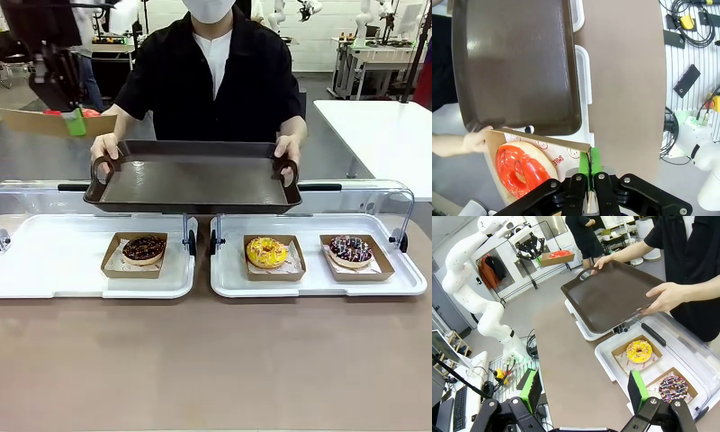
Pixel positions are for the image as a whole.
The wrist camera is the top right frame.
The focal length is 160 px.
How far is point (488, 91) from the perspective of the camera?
34.2 centimetres

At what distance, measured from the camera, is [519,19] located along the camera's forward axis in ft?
0.982

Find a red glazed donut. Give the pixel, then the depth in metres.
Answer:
(519, 169), 0.156 metres

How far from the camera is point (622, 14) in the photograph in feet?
1.405

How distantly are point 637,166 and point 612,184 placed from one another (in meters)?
0.535

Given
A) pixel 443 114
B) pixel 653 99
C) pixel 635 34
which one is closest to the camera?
pixel 635 34

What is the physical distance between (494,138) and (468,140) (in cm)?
21.6

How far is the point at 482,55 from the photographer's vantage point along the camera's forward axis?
32.6 centimetres

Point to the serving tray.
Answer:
(515, 63)

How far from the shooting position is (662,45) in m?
0.437

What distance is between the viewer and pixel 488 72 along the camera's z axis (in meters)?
0.332

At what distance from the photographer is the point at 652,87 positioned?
48.0 centimetres

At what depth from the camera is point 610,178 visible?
100 millimetres

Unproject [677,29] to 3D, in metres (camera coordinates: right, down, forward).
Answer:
(0.413, -0.326, 0.517)

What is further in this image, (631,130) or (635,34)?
(631,130)

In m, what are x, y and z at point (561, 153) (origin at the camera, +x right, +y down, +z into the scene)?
(-0.013, 0.042, 0.156)

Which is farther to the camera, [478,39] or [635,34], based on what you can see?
[635,34]

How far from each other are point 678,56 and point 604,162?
0.525 metres

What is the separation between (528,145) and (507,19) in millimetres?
296
